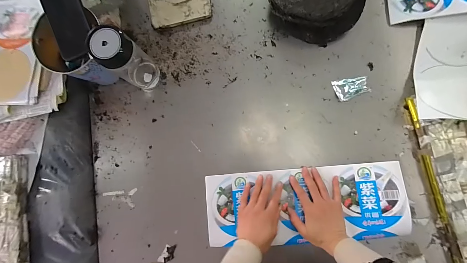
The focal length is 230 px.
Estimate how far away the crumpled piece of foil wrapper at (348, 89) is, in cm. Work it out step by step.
Edge pixels: (336, 95), (371, 88)
Actual size: about 8.5 cm
Size in pixels = sqrt((371 - 336)^2 + (95 - 88)^2) = 36 px
Distance from the camera = focal length * actual size / size in pixels = 230 * 8.5 / 36 = 54.3 cm
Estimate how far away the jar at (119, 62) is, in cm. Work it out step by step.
Edge pixels: (89, 31), (157, 84)
Actual size: about 18.9 cm
Size in pixels = sqrt((157 - 89)^2 + (84 - 31)^2) = 86 px
Distance from the camera = focal length * actual size / size in pixels = 230 * 18.9 / 86 = 50.5 cm
